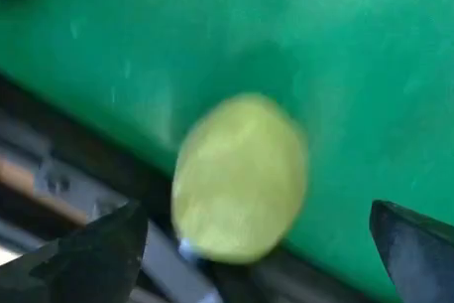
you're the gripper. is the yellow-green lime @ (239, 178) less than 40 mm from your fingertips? Yes.
